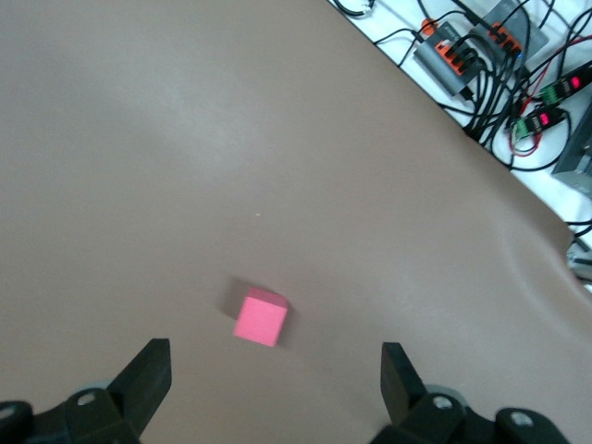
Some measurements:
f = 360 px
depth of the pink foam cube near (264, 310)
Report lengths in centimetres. ~50.8 cm
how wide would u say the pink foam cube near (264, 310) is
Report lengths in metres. ~0.063 m
